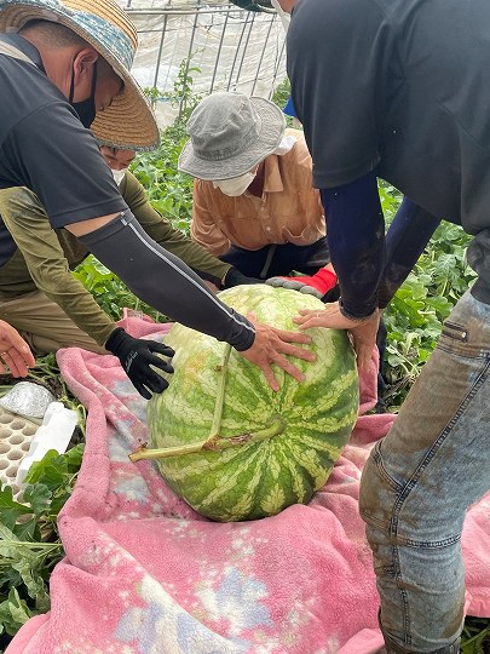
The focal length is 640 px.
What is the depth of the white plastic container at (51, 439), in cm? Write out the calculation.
Opposite edges: (61, 402), (19, 488)
Real size: about 41.1 cm
Size in pixels = sqrt((61 - 19)^2 + (488 - 402)^2) = 96 px
Depth = focal length * real size / size in pixels = 640 * 41.1 / 96 = 274.0 cm
